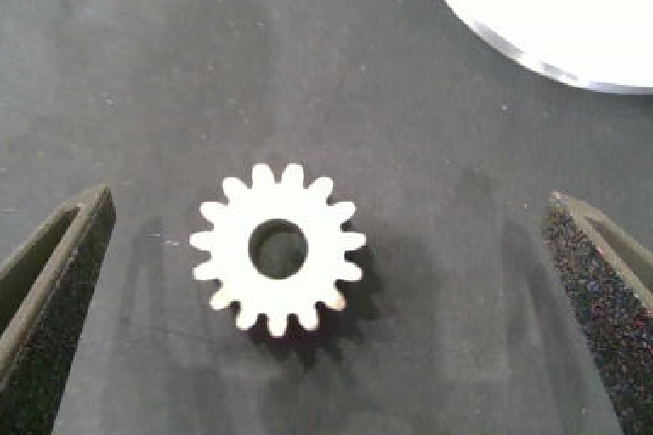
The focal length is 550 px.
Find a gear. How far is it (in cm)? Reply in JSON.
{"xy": [269, 206], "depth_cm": 13.6}
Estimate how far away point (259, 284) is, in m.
0.134
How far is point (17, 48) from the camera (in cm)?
16.6
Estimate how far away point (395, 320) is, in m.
0.157
